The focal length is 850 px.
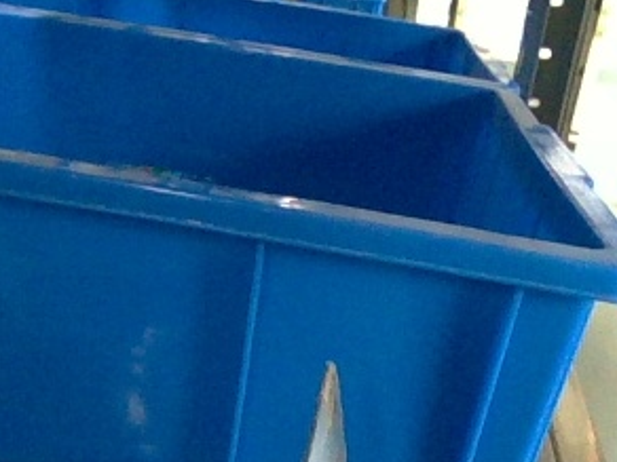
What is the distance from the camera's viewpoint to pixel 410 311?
1.076 ft

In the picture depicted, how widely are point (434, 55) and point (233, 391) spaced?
0.647 m

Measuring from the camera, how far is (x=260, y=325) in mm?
333

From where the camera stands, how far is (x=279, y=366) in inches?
13.36

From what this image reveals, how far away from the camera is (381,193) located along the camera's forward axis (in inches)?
26.20

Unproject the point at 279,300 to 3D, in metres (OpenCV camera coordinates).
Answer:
(-0.011, 0.027, 0.329)

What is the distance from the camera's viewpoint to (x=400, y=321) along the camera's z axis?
0.329 m

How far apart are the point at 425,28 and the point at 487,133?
343 millimetres

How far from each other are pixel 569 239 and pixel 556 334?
0.186 ft

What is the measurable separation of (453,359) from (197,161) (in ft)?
1.253

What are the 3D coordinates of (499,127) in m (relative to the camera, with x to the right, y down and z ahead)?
(0.125, -0.067, 0.572)

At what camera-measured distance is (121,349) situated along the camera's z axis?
343mm

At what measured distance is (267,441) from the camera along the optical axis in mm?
353

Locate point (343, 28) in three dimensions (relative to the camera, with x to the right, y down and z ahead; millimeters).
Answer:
(36, -213, 916)

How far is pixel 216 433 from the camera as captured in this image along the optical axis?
354 mm

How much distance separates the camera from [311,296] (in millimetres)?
327
